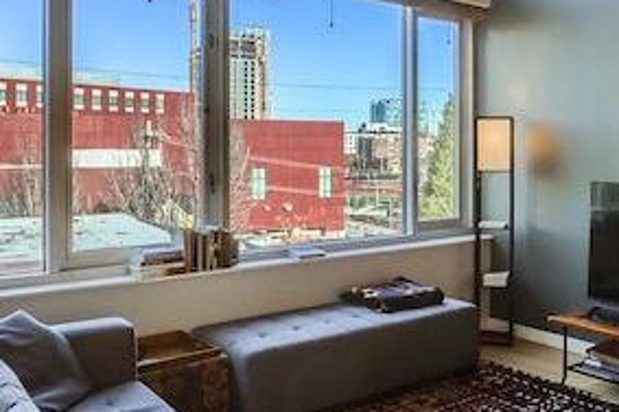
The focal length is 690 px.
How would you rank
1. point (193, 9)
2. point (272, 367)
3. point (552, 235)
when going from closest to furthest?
point (272, 367) < point (193, 9) < point (552, 235)

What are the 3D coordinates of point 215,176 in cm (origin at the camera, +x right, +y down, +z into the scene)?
(-52, -17, 393)

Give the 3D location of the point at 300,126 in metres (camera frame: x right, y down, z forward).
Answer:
(-0.05, -0.51, 4.36)

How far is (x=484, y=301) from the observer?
16.5 feet

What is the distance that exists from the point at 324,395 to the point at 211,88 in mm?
1756

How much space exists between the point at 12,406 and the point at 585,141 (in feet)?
12.3

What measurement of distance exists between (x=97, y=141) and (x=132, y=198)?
0.35m

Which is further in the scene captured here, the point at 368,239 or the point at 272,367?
the point at 368,239

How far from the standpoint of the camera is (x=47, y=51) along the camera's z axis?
337 centimetres

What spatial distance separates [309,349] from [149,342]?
0.78 m

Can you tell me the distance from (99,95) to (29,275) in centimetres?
94

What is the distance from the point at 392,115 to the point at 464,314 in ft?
5.09

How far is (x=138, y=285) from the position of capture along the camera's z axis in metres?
3.48

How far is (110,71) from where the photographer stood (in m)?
3.58

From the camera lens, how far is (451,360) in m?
3.96

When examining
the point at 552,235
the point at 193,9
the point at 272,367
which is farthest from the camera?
the point at 552,235

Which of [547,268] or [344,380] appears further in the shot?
[547,268]

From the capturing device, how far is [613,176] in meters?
4.24

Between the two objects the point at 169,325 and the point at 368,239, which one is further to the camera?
the point at 368,239

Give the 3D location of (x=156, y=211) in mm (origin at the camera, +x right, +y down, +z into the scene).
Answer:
(-822, 22, 3805)

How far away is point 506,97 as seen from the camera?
4.89 meters

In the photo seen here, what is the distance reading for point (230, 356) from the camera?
328 centimetres

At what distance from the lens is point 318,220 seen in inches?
176
